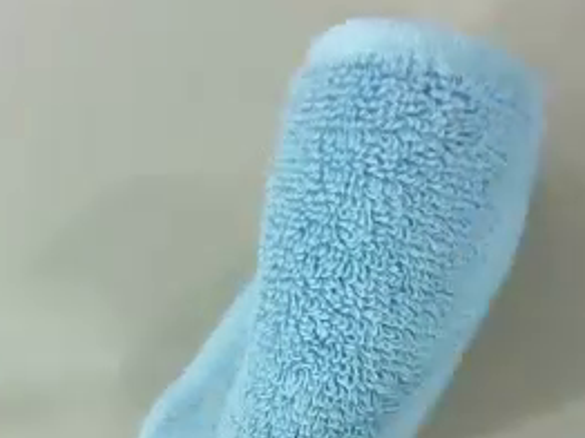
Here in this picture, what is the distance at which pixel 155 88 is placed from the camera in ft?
1.116

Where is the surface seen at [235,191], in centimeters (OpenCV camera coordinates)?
(-2.3, -1.1, 32.8)

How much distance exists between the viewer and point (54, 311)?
360 millimetres

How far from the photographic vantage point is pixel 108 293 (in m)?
0.349

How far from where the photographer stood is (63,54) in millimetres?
357

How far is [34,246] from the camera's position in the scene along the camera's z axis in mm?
363

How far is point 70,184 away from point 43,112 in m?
0.037

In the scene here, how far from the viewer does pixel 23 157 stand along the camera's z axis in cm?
36.5

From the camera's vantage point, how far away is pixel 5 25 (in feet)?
1.211

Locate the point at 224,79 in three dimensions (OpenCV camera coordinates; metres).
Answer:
(-0.027, -0.057, 0.329)

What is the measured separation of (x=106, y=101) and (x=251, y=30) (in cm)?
7.3

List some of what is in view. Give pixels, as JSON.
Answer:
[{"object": "pale blue towel", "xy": [387, 273]}]

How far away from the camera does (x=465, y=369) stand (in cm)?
29.6
